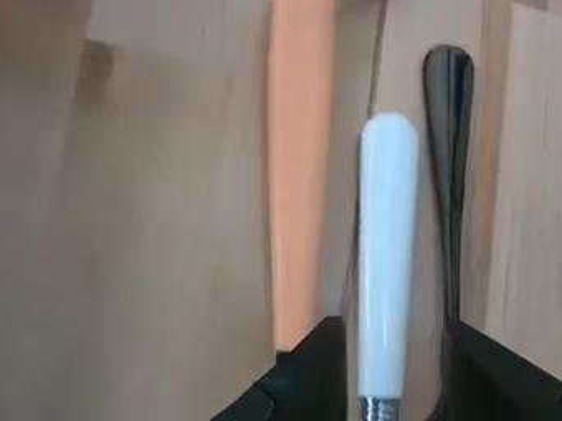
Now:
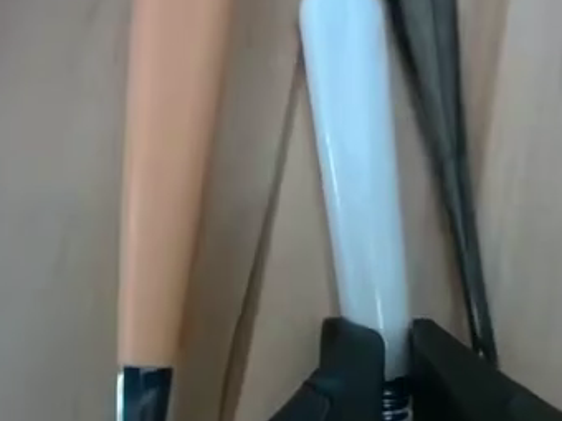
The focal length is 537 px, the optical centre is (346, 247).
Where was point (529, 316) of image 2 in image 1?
[533, 308]
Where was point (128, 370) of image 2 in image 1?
[277, 353]
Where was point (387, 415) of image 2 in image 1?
on the gripper
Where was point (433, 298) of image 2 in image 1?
[467, 298]
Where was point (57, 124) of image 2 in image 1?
[205, 190]
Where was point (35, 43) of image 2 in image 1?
[187, 134]
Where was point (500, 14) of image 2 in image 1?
[501, 96]
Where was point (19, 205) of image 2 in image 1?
[184, 247]
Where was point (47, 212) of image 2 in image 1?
[203, 251]
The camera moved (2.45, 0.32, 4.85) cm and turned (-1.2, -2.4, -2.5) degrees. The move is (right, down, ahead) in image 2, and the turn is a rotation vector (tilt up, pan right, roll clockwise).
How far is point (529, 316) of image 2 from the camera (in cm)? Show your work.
Match in image 1: (533, 308)
Lens distortion: small
With the camera's turn undone = (533, 308) rotated by (1.2, 2.4, 2.5) degrees = (555, 306)
Parallax in x = 555 - 529 = 26 px
Pixels from centre = 555 - 346 = 209 px
Depth = (focal length × move right - pixels from centre × move ahead) / parallax = (537 × 2.45 - 209 × 4.85) / 26 = (1315.65 - 1013.65) / 26 = 302 / 26 = 11.6 cm
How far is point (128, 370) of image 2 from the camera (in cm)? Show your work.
Match in image 1: (277, 353)
Lens distortion: small
With the camera's turn undone = (277, 353) rotated by (1.2, 2.4, 2.5) degrees = (296, 338)
Parallax in x = 296 - 128 = 168 px
Pixels from centre = 296 - 346 = -50 px
Depth = (focal length × move right - pixels from centre × move ahead) / parallax = (537 × 2.45 - (-50) × 4.85) / 168 = (1315.65 - (-242.5)) / 168 = 1558.15 / 168 = 9.3 cm
